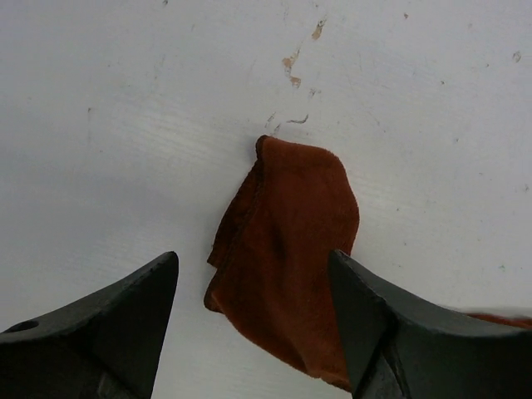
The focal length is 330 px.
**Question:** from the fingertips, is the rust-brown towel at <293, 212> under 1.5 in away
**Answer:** no

